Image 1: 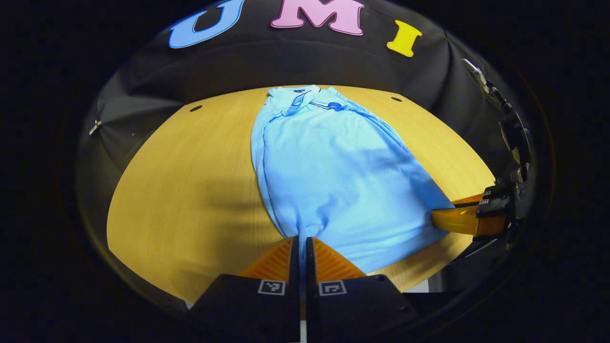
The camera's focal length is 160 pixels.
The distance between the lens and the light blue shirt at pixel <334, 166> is 227 mm.
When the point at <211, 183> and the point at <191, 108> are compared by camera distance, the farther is the point at <191, 108>.
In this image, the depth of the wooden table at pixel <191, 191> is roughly 195 mm.
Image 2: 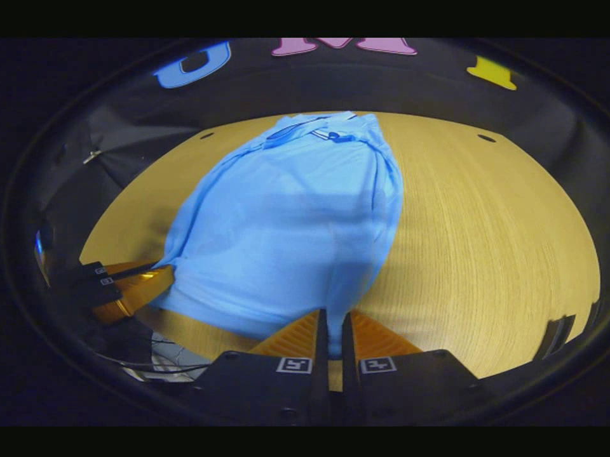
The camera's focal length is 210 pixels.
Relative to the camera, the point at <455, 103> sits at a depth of 386 mm.
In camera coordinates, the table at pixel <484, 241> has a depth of 158 mm.
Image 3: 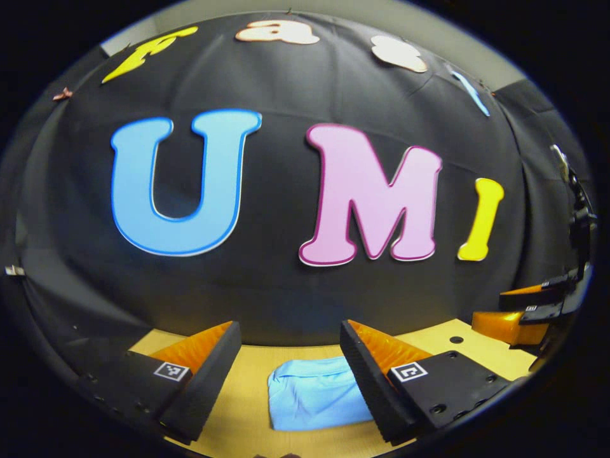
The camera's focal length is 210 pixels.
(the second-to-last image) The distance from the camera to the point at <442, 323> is 119 mm.
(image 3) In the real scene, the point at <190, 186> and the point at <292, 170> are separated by 197 mm, point to point.
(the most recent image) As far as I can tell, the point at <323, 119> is 373 mm from the camera.
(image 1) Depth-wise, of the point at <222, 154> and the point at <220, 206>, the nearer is the point at <220, 206>.
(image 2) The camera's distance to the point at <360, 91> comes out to 489 mm.
